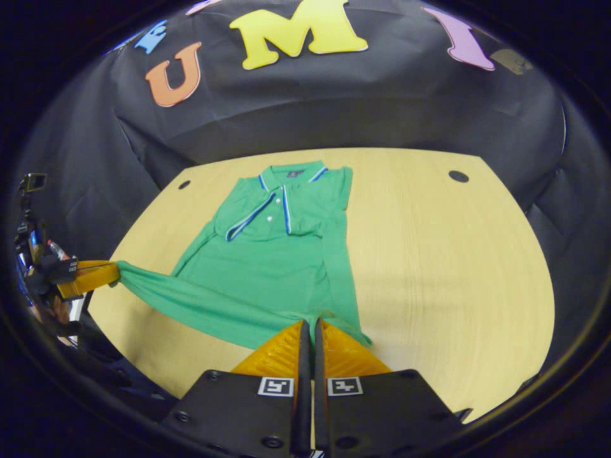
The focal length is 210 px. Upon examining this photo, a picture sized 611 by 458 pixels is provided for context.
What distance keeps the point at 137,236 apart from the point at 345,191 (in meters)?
0.64

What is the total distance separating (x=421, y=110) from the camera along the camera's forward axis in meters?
0.39

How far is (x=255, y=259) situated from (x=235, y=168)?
1.410 ft

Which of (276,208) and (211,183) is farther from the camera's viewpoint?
(211,183)

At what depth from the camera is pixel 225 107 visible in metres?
0.51

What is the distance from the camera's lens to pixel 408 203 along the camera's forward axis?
353 mm

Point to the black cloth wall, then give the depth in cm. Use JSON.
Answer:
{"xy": [348, 109], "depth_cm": 45.9}

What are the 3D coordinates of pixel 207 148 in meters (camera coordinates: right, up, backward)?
(-0.373, 0.347, -0.655)

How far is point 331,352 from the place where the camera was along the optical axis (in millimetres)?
92

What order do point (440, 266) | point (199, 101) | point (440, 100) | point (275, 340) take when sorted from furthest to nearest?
point (199, 101) > point (440, 100) > point (440, 266) > point (275, 340)

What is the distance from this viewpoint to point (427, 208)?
0.33m

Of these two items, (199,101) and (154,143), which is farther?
(154,143)

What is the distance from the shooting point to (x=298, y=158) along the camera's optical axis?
1.902 feet

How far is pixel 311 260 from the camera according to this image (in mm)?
307

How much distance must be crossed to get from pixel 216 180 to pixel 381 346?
25.35 inches

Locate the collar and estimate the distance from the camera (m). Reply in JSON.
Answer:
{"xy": [290, 173], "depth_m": 0.515}

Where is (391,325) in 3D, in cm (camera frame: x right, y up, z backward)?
(10.6, -13.5, -21.0)

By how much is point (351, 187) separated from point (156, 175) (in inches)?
32.92

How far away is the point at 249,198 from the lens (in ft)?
1.50
